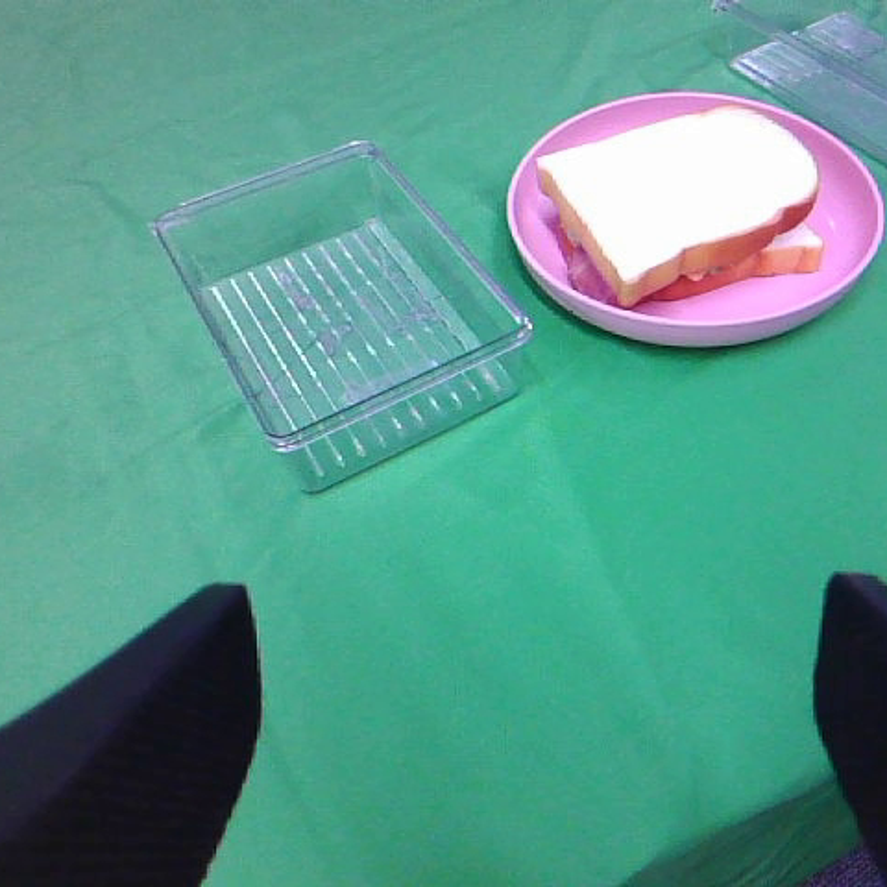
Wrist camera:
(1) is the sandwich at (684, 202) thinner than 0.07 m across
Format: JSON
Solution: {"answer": false}
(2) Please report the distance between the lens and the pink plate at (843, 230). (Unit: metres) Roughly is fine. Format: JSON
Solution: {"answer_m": 0.52}
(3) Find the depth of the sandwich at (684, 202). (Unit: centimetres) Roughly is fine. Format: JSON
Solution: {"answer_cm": 49}
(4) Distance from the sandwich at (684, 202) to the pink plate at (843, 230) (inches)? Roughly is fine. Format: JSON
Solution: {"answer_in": 4}
